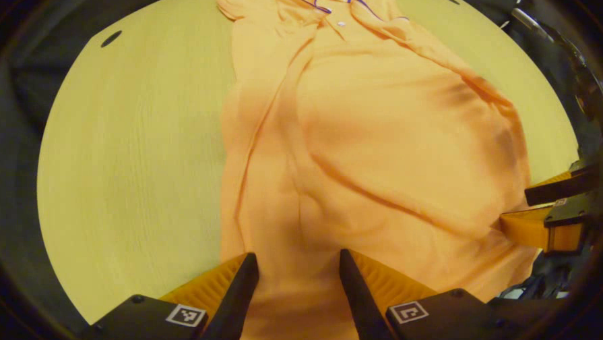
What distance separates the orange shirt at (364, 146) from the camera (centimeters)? Roughly 15.8 cm from the viewpoint.
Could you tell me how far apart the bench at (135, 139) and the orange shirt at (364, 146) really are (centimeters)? They're about 21.4 cm apart.
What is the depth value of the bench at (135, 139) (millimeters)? Roughly 165 mm.
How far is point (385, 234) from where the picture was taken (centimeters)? That's 14.6 cm.
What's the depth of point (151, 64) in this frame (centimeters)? Its depth is about 19.7 cm.
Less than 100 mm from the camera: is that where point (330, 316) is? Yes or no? no
